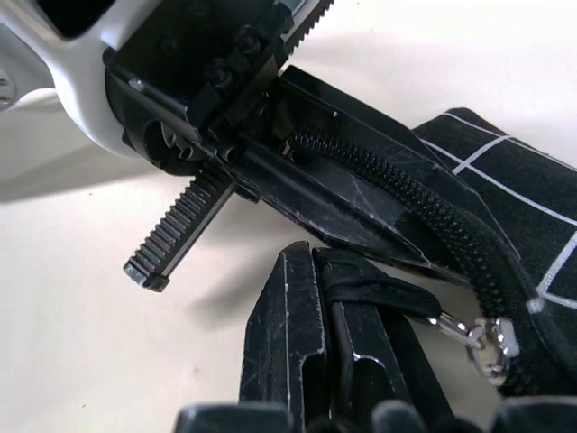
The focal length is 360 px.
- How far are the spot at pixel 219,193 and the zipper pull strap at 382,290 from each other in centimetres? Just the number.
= 6.0
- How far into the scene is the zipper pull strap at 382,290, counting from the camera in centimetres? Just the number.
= 7.0
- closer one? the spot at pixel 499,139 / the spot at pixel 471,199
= spot at pixel 471,199
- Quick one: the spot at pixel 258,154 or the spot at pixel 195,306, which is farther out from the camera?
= spot at pixel 195,306
